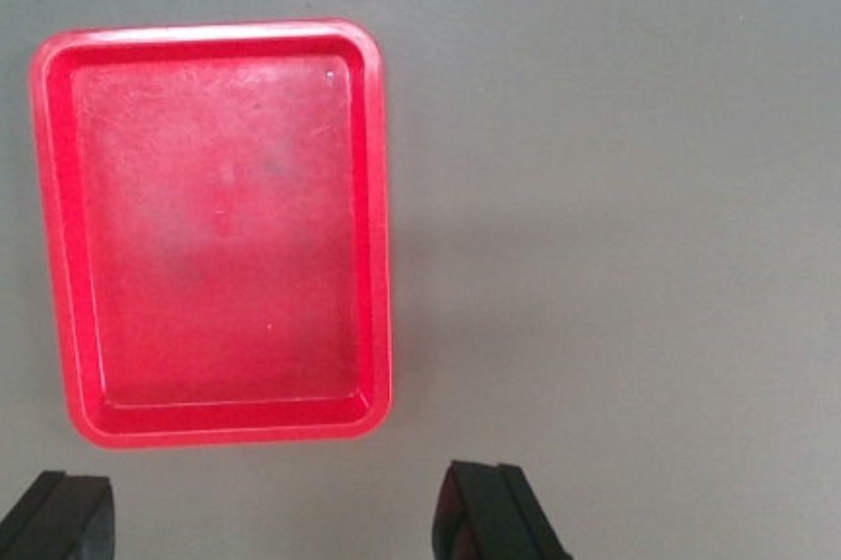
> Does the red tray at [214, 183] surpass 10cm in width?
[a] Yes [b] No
a
